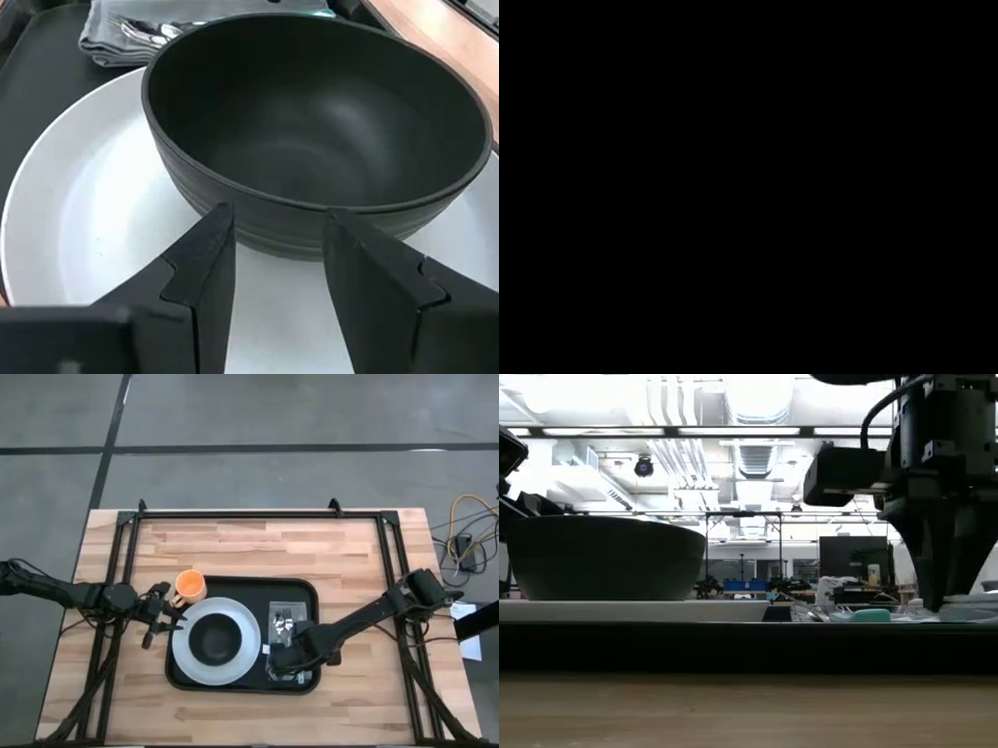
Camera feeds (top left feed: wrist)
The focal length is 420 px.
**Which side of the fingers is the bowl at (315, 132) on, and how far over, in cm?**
Right by 3.3 centimetres

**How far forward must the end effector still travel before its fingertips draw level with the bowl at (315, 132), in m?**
About 0.138 metres

